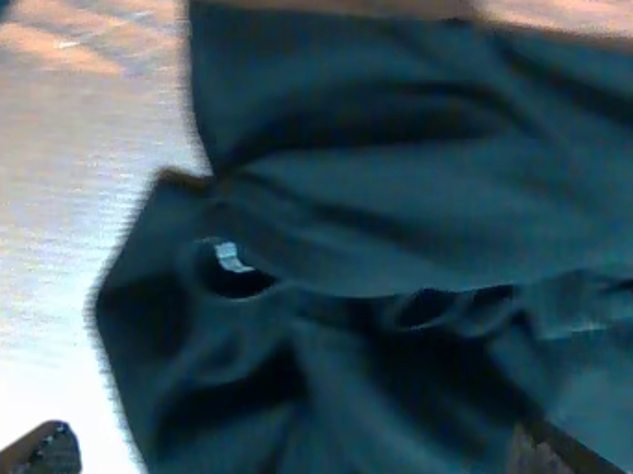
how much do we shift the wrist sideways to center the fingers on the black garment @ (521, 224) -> About 82 millimeters to the right.
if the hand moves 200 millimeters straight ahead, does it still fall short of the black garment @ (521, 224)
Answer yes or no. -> No
